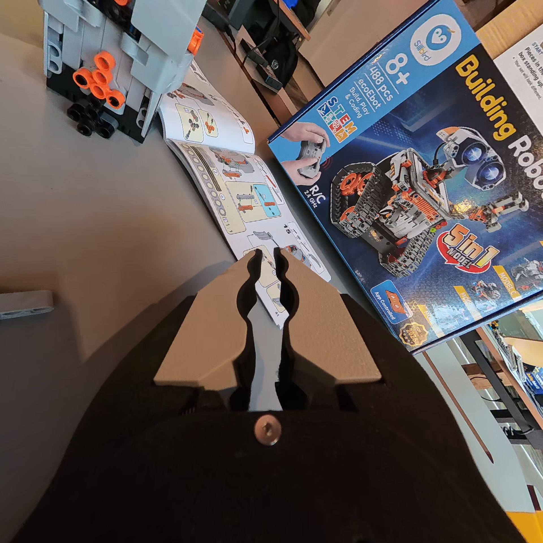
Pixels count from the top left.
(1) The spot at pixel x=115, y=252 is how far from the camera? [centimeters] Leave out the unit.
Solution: 12.7
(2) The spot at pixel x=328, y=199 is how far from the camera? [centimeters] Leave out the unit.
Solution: 27.5
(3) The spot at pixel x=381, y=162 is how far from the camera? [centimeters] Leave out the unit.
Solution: 25.7
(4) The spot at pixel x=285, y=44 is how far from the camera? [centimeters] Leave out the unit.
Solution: 201.4
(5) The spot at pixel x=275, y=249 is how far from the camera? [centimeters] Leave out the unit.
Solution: 13.6
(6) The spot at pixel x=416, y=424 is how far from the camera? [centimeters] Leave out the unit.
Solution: 5.5
